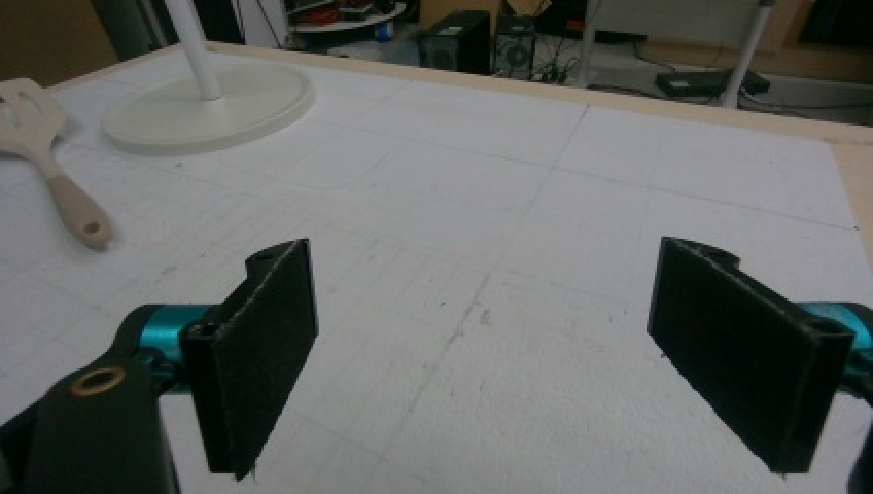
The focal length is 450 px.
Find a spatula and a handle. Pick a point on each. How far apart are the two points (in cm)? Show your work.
Spatula: pixel (31, 112), depth: about 44.9 cm
Handle: pixel (85, 221), depth: about 29.7 cm
Offset in the image plane: about 21.1 cm
Depth offset = 44.9 - 29.7 = 15.2 cm
Total distance = sqrt(offset in the image plane^2 + depth offset^2) = sqrt(21.1^2 + 15.2^2) = 26.0 cm
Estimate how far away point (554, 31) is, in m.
2.657
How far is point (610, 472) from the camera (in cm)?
17.5
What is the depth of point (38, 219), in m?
0.330
